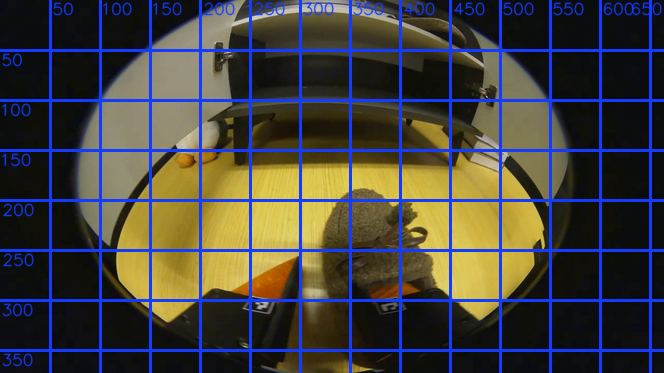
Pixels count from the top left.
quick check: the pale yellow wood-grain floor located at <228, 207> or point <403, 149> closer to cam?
pale yellow wood-grain floor located at <228, 207>
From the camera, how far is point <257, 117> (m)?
0.247
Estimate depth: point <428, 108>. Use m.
0.244
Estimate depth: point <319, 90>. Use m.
0.269
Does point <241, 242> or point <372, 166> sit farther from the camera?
point <372, 166>
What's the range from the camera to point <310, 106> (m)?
0.192
